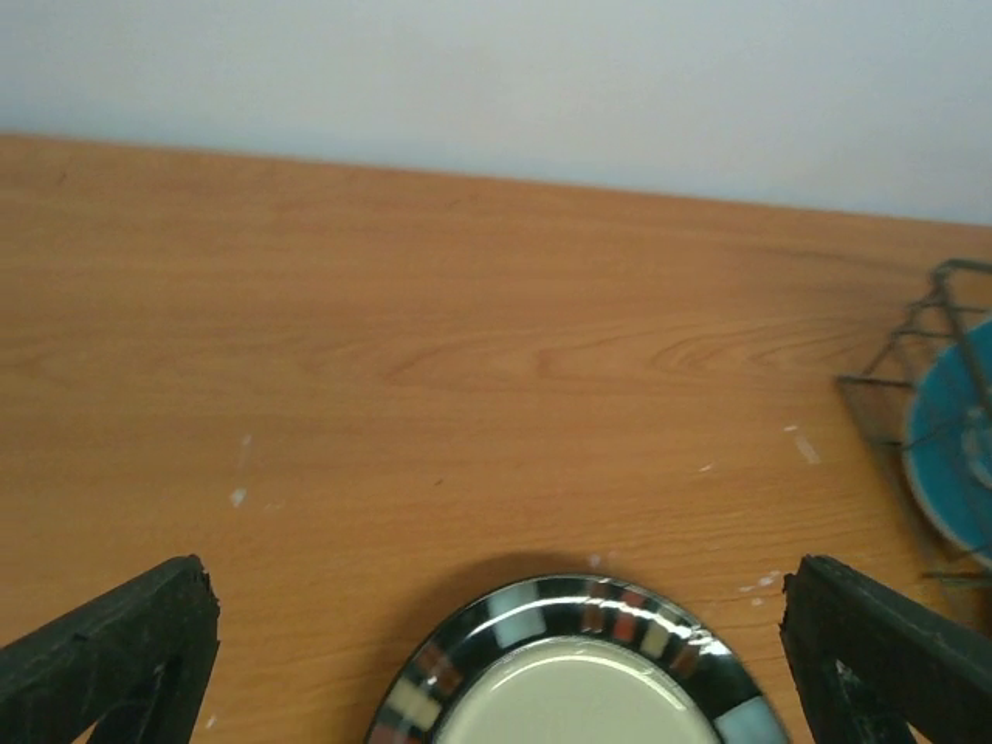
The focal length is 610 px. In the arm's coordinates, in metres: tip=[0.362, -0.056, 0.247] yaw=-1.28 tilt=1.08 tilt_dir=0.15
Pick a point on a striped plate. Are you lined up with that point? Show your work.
Striped plate: at (566, 657)
Going straight down, the gripper lands at: (373, 733)
Offset right in the picture ≈ 0.096 m
Offset up in the picture ≈ 0.037 m
Picture right, in the arm's axes = (cos(yaw), sin(yaw)) = (cos(-1.28), sin(-1.28)) = (0.287, -0.958)
Picture up, in the arm's axes = (-sin(yaw), cos(yaw)) = (0.958, 0.287)
Move = offset right × picture right + offset up × picture up = 0.096 × (0.287, -0.958) + 0.037 × (0.958, 0.287) = (0.063, -0.081) m
Target = tip + move = (0.362, -0.056) + (0.063, -0.081) = (0.425, -0.137) m
Length of the move = √(0.063² + (-0.081)²) = 0.103 m
Lined up (within 0.02 m)? 0.103 ≥ 0.02, so no
